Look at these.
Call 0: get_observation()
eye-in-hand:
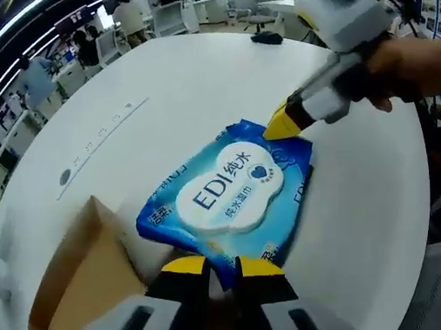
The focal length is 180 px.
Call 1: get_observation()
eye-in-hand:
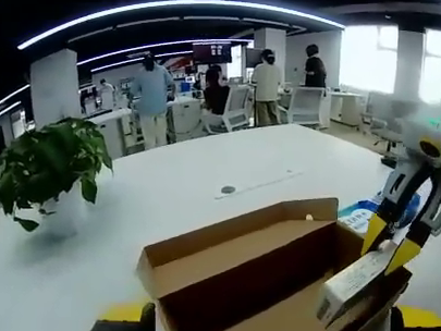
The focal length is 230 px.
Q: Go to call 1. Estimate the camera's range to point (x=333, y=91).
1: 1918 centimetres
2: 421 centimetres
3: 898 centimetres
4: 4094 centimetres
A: 2
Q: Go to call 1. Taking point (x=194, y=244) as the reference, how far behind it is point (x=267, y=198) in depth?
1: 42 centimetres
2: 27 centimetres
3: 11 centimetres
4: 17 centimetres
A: 4
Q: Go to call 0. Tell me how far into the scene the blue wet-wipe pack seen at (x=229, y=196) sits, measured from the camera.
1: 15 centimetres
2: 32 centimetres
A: 1
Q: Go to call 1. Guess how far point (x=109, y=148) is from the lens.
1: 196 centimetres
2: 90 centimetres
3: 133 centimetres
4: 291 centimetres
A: 4
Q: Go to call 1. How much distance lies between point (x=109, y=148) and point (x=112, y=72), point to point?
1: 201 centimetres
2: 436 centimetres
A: 2
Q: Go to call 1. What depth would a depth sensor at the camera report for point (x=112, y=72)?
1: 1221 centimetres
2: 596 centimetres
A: 2
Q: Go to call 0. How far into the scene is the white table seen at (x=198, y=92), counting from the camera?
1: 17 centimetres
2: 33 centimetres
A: 2
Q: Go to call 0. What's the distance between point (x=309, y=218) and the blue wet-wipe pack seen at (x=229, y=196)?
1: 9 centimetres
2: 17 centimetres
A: 1
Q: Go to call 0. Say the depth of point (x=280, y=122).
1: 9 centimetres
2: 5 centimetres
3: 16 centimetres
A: 3
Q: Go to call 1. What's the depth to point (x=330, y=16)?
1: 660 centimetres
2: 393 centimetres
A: 2
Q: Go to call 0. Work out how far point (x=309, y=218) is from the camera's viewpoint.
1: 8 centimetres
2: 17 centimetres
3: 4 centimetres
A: 2
